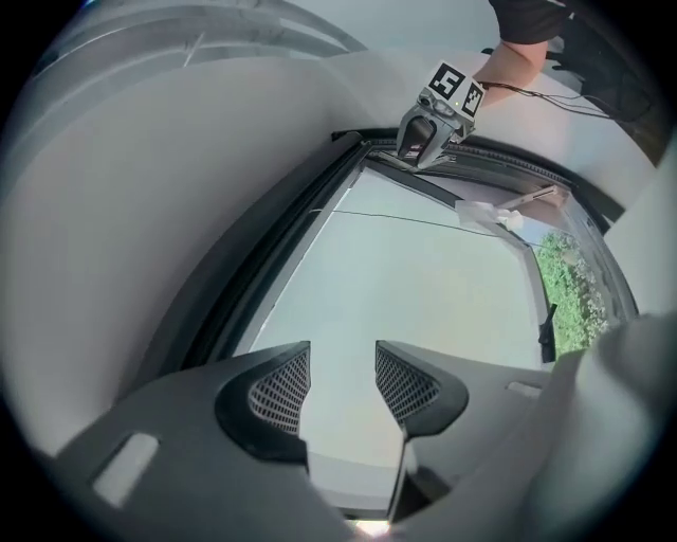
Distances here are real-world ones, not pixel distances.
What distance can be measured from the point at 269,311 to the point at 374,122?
60.5cm

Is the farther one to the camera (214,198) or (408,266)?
(408,266)

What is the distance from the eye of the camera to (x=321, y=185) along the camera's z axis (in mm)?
267

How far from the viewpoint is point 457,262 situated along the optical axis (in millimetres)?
355

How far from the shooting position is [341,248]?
1.103 feet

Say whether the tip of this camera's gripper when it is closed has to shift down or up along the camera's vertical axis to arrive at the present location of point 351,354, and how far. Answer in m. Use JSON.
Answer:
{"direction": "down", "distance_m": 0.084}

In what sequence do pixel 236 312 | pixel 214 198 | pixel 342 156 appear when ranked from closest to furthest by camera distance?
pixel 236 312
pixel 214 198
pixel 342 156

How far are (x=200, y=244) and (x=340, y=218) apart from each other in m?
0.295

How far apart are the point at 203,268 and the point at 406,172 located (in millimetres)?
571

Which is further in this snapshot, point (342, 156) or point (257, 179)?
point (342, 156)

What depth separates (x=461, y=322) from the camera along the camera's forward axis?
0.915 feet

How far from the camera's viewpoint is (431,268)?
337mm

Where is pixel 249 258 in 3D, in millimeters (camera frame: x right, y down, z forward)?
(-110, -12, 177)

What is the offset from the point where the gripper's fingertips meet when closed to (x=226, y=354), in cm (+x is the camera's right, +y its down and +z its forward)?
(-12.4, 3.4, 2.1)

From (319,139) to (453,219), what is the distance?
497 millimetres

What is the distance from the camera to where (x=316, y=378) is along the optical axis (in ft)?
0.696

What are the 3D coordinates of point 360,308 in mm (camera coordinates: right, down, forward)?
(35, 71, 276)

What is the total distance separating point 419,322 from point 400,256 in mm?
146

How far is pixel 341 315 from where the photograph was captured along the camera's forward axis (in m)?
0.266

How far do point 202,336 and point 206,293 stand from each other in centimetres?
4.5

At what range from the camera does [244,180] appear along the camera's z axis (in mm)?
255

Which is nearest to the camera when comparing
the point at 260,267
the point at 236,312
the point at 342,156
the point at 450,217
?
the point at 236,312

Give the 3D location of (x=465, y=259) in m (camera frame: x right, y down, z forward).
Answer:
(0.337, -0.023, 0.363)

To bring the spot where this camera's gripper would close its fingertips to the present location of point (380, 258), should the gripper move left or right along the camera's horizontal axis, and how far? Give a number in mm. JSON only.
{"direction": "right", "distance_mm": 77}

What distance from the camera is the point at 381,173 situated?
1.565ft

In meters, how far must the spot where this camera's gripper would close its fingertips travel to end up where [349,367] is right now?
0.154
